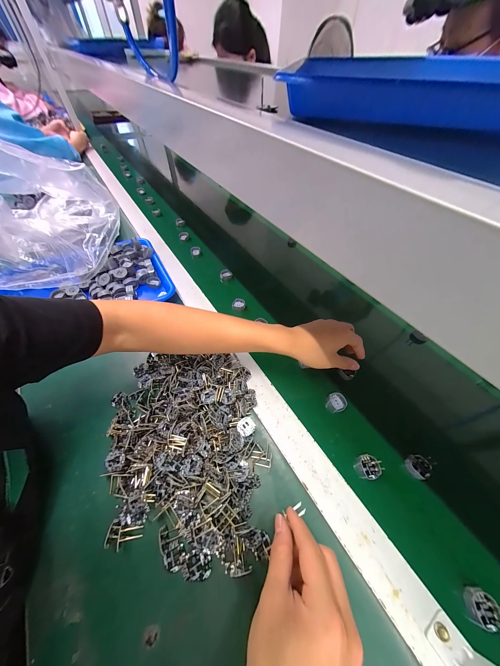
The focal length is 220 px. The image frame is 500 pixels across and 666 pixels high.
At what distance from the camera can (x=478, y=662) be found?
0.192 metres

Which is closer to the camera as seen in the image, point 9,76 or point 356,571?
point 356,571

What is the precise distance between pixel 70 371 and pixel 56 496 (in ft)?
0.566

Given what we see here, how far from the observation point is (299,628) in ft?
0.492

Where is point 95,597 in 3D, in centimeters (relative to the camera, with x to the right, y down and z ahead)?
(-15.6, 26.8, 21.9)

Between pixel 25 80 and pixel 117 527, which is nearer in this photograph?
pixel 117 527

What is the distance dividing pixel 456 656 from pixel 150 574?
302 millimetres

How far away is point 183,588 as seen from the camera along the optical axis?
22.4 cm

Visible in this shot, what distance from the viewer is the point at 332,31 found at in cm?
120.2

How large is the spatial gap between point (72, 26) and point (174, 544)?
183.3cm

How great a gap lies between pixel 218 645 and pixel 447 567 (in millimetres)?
268

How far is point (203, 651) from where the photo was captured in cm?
20.1

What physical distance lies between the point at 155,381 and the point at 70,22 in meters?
1.631

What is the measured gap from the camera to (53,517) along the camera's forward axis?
0.825ft

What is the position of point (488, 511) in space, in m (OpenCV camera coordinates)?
(0.658, 0.495, 0.598)

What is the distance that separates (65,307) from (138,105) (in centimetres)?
93.7

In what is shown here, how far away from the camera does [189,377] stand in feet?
1.114

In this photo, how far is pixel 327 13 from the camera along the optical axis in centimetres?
115.3

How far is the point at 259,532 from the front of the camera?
0.246 metres

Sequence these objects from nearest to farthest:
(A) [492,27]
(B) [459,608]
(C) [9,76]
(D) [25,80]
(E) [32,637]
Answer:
(E) [32,637] < (B) [459,608] < (A) [492,27] < (C) [9,76] < (D) [25,80]

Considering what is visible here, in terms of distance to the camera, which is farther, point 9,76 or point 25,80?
point 25,80

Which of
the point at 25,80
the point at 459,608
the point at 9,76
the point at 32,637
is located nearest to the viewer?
the point at 32,637

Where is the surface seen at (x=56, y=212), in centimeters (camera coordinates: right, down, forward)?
(-45.7, -28.4, 51.0)
